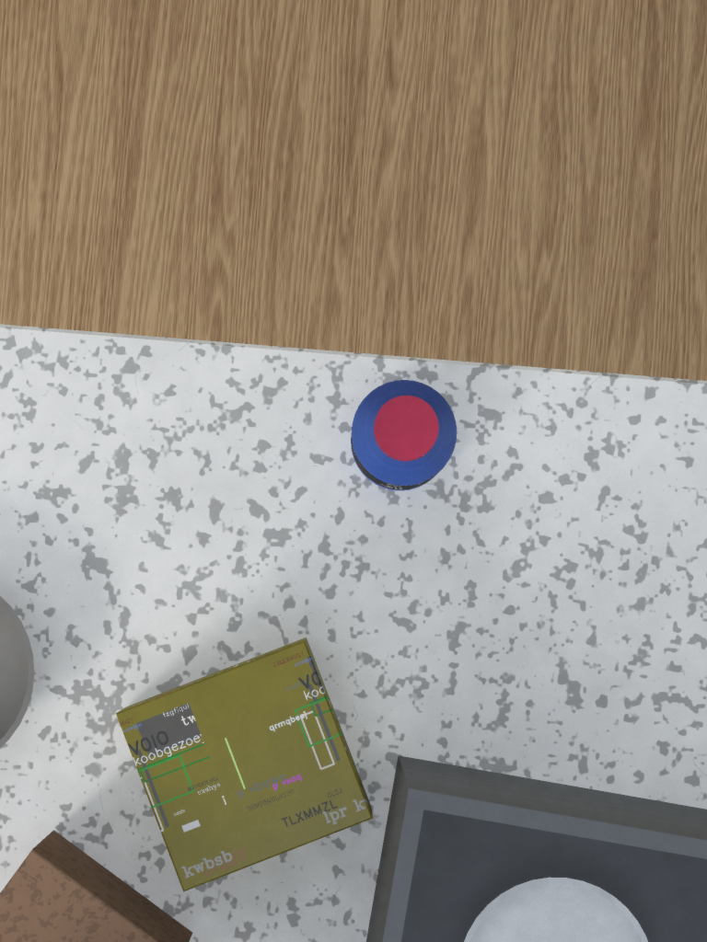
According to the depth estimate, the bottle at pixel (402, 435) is 100.5 centimetres from the camera.
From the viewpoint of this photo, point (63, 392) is 111.5 centimetres away.
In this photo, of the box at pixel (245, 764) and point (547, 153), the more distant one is point (547, 153).
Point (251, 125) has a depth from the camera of 176.3 centimetres.
